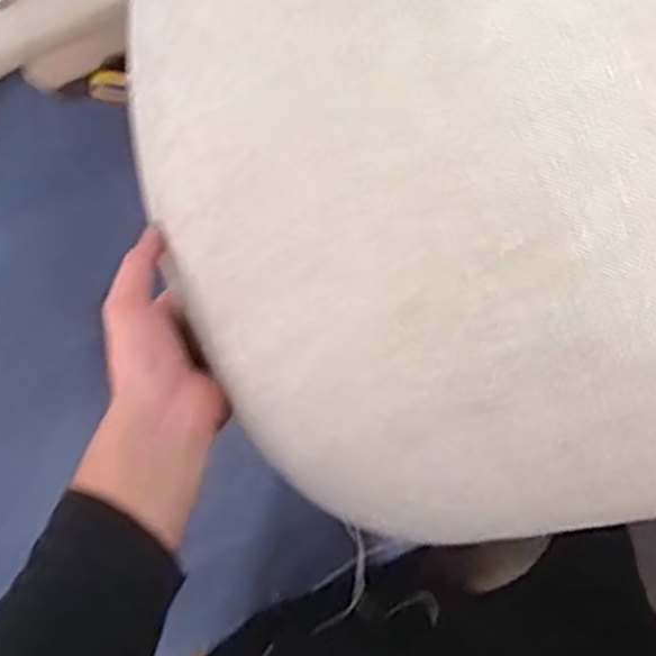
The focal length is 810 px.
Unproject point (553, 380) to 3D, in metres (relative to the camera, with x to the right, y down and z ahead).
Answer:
(0.088, 0.020, 0.313)

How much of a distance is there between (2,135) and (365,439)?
541 millimetres

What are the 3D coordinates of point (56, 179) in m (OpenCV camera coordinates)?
(-0.251, -0.146, 0.812)

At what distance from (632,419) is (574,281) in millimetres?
53

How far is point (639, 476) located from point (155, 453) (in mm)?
325

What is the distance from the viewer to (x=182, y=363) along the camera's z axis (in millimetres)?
573

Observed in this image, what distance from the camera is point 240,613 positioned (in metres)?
0.73

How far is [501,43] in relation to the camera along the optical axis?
0.28 meters

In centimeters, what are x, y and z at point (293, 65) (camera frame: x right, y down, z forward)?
(-1.7, -13.1, 39.7)

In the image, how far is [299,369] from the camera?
1.578ft

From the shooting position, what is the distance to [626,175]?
0.872 feet

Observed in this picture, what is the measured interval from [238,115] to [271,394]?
0.17 metres

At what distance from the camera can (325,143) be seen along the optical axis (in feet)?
1.29

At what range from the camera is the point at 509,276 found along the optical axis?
314 millimetres

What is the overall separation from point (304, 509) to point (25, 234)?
365 millimetres

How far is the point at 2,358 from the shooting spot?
0.83 metres

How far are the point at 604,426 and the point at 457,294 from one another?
0.272 feet

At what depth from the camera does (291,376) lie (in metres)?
0.49
